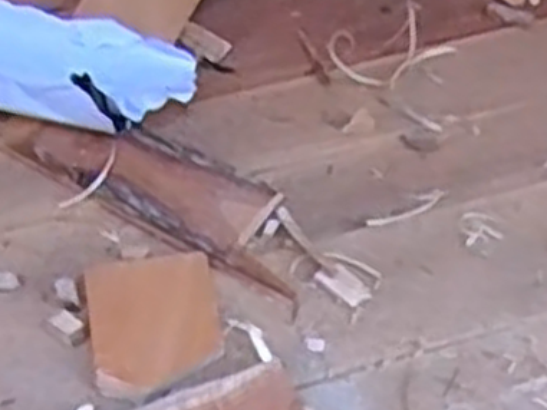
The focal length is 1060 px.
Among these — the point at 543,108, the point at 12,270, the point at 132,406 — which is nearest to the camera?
the point at 132,406

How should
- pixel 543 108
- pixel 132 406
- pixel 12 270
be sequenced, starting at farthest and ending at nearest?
pixel 543 108, pixel 12 270, pixel 132 406

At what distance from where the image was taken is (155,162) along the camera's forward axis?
2.842 feet

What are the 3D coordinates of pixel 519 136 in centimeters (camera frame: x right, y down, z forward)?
(20.3, -5.5, 92.8)

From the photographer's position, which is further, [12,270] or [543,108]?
[543,108]

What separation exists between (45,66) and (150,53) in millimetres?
96

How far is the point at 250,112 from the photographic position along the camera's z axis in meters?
0.928

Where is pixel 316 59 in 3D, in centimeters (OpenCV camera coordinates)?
(3.7, -12.8, 97.0)

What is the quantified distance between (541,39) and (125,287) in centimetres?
45.2

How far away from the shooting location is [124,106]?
2.851ft

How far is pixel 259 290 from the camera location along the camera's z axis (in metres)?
0.796

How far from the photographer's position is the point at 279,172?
0.886 metres

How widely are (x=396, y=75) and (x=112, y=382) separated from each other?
394 mm

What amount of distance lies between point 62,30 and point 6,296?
26.1cm

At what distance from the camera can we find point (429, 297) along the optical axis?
808mm

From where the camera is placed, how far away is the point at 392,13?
1009 millimetres

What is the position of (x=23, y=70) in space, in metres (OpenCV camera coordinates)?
(-0.220, -0.119, 0.931)

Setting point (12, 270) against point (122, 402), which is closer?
point (122, 402)

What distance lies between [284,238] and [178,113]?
0.528 feet

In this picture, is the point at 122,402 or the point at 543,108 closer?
the point at 122,402

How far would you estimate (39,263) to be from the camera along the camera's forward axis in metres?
0.817

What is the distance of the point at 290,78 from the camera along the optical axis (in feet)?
3.140

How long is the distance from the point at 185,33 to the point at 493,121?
27.9cm
